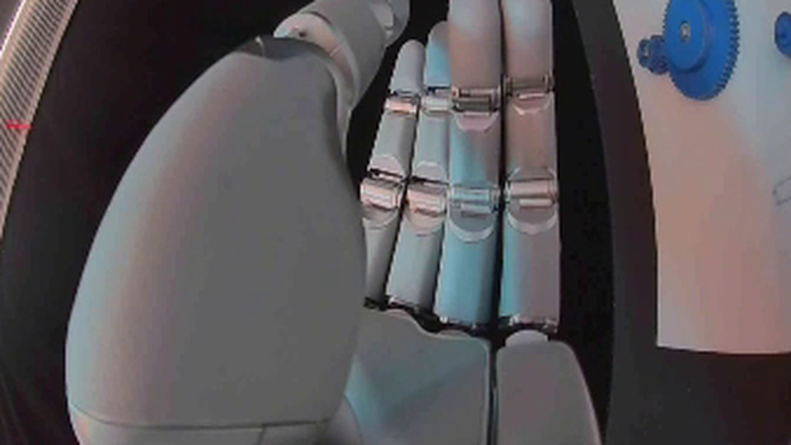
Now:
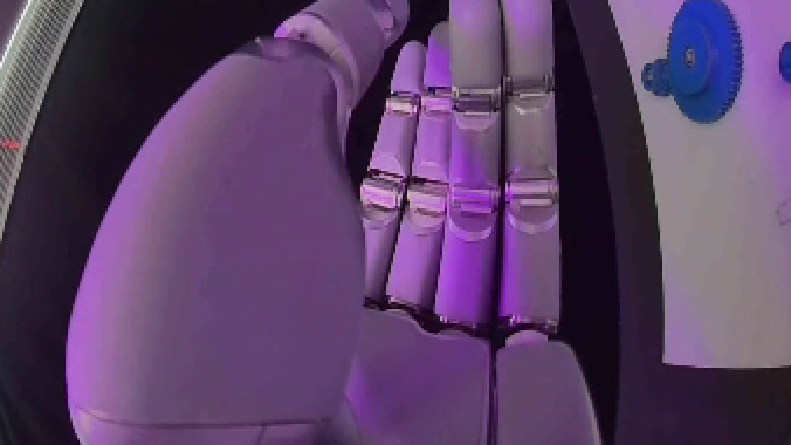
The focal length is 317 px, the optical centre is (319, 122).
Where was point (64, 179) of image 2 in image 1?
[66, 159]
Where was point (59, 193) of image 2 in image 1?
[61, 173]
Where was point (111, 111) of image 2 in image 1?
[112, 91]
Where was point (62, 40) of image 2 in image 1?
[64, 23]
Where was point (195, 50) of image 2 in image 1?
[196, 30]
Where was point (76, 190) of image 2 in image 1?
[78, 170]
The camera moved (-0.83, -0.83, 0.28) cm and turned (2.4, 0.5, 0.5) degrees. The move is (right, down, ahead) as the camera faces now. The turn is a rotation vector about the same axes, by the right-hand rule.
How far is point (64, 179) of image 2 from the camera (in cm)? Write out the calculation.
In image 1: (66, 159)
Lens distortion: too large to triangulate
Depth ≈ 83.1 cm
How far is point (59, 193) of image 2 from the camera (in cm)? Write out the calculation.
In image 1: (61, 173)
Lens distortion: too large to triangulate
Depth ≈ 81.6 cm
